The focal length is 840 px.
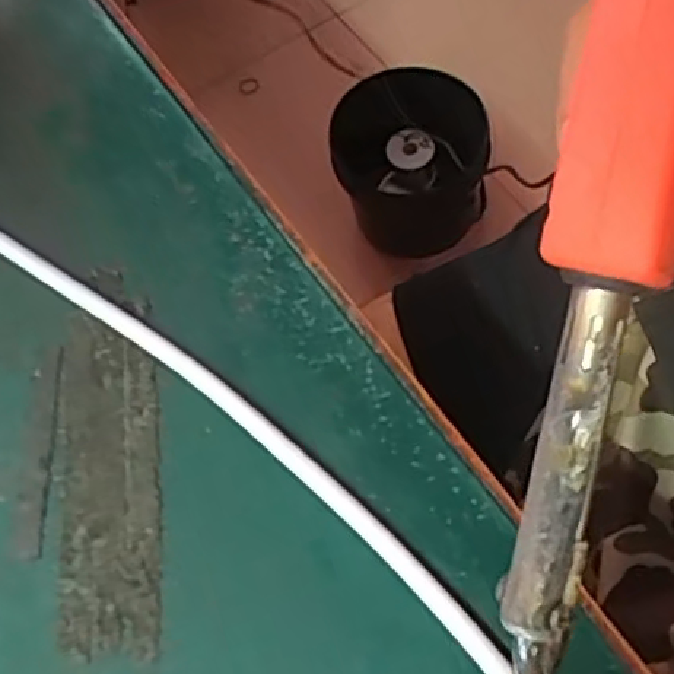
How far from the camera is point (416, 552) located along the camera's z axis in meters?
0.238

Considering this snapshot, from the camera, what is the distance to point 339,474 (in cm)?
25.0

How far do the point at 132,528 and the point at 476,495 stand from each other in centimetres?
9.9

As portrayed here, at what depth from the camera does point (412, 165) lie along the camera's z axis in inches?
44.13

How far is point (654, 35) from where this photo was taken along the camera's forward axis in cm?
16.7

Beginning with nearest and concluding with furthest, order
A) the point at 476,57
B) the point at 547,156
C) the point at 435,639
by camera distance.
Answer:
1. the point at 435,639
2. the point at 476,57
3. the point at 547,156

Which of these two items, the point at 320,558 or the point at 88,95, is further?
the point at 88,95

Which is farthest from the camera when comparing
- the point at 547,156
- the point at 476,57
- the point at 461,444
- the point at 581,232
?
the point at 547,156

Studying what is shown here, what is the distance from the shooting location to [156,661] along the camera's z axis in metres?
0.239

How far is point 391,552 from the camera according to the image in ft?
0.775

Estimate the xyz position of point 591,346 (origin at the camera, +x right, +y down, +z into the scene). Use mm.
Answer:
(57, 2, 183)

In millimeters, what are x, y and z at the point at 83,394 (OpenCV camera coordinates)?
(-78, 17, 275)

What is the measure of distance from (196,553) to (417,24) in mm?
1267

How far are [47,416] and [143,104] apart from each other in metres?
0.121

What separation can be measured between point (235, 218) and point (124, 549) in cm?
11.1

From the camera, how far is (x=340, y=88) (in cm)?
138.3

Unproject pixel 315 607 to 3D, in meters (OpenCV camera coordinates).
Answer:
(-0.005, 0.072, 0.236)

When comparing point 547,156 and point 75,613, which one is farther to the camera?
point 547,156

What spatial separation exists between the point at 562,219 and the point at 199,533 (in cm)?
14.0

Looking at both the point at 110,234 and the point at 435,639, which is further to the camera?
the point at 110,234

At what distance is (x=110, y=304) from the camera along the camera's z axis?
0.927 ft

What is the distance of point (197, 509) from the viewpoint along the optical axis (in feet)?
0.833

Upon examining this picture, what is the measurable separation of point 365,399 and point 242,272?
0.204 ft
